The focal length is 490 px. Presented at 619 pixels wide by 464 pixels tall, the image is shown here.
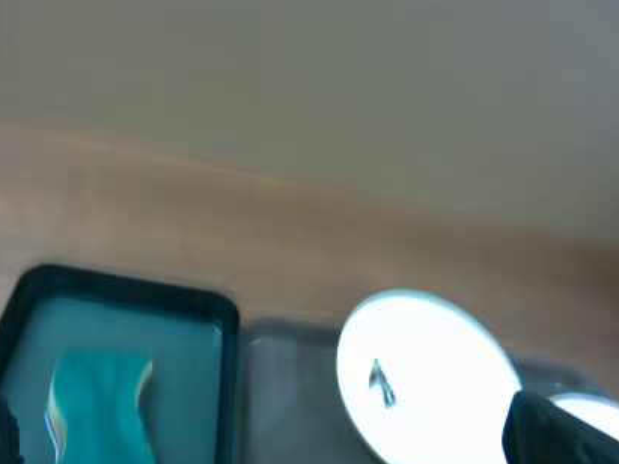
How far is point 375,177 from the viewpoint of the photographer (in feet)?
2.27

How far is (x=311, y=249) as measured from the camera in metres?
0.58

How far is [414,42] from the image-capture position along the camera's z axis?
56.8 cm

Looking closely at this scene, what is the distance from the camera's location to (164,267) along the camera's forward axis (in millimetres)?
482

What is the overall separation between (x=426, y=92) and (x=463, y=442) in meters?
0.39

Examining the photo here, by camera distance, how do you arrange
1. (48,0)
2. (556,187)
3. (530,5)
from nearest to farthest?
(48,0) → (530,5) → (556,187)

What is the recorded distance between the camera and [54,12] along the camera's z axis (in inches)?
19.71

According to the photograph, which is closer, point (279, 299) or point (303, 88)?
point (279, 299)

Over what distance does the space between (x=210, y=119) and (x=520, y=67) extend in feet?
1.23

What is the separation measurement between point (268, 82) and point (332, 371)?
339 millimetres

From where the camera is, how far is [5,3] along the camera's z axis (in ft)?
1.60

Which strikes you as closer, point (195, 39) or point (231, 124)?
point (195, 39)

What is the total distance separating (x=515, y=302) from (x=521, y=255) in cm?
10.8

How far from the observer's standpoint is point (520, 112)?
644mm

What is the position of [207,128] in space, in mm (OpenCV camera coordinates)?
(-131, -131, 615)

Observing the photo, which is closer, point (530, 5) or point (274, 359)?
point (274, 359)

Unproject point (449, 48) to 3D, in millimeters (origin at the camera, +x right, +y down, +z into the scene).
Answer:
(157, -208, 577)

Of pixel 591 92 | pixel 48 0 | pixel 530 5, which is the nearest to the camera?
pixel 48 0

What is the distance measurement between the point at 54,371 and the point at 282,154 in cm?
40.6

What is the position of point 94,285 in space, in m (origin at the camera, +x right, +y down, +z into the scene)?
(-0.191, 0.047, 0.415)

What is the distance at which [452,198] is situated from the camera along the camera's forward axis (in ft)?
2.40

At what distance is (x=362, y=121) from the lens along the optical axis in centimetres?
63.0

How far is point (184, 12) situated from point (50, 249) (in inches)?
11.23
